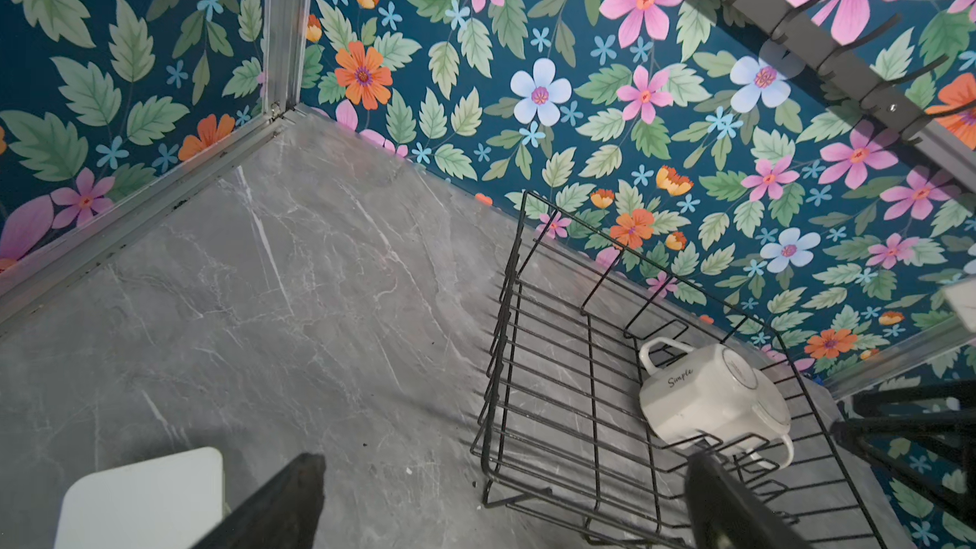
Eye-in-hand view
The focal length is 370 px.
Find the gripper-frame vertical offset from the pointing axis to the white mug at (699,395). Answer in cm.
You'd move 21.2 cm down.
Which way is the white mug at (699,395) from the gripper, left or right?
Right for the white mug at (699,395).
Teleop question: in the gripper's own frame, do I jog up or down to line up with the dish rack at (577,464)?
It's down.
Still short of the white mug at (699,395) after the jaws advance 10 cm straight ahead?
Yep
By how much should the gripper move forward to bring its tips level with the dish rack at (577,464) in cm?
Approx. 20.5 cm.
